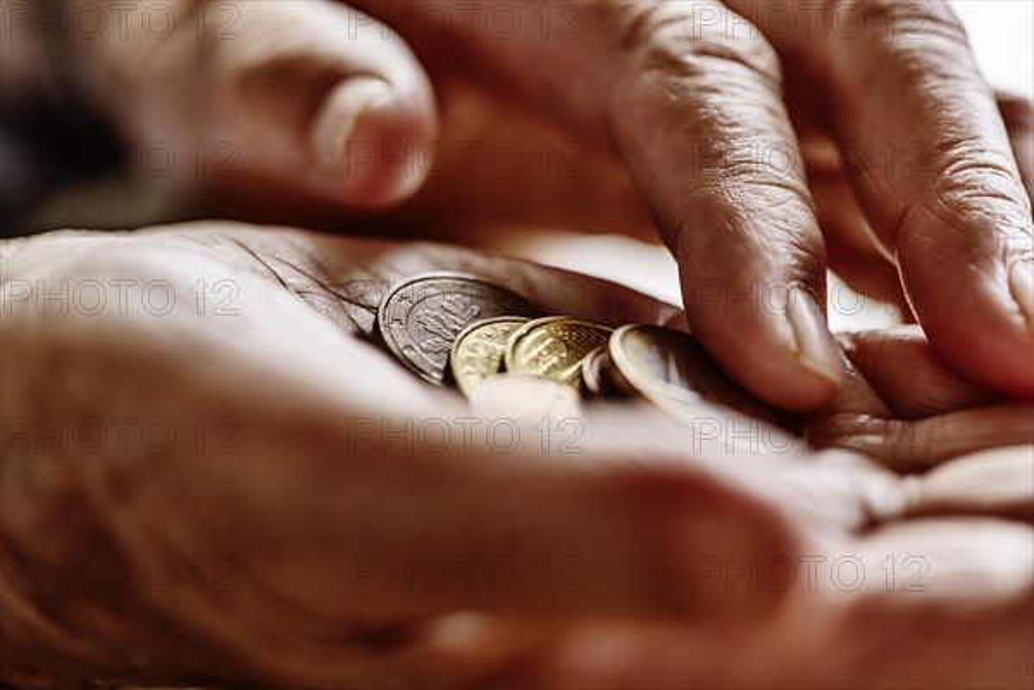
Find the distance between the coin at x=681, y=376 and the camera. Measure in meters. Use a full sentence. The range from the camera to the coin at x=681, y=376 is 0.221 meters.
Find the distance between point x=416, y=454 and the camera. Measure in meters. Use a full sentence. The range from the camera to point x=416, y=454 is 0.168 meters.
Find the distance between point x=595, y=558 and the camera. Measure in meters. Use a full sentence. The range from the camera to point x=595, y=558 is 0.166 meters.
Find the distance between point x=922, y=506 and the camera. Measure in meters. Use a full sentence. The range from the camera to point x=922, y=506 is 0.190 meters.
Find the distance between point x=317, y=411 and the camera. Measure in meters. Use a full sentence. The range from the camera to point x=317, y=411 is 0.170 meters.
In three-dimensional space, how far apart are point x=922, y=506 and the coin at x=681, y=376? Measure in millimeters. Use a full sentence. The distance separating point x=922, y=506 and the coin at x=681, y=376 is roughly 40 millimeters.
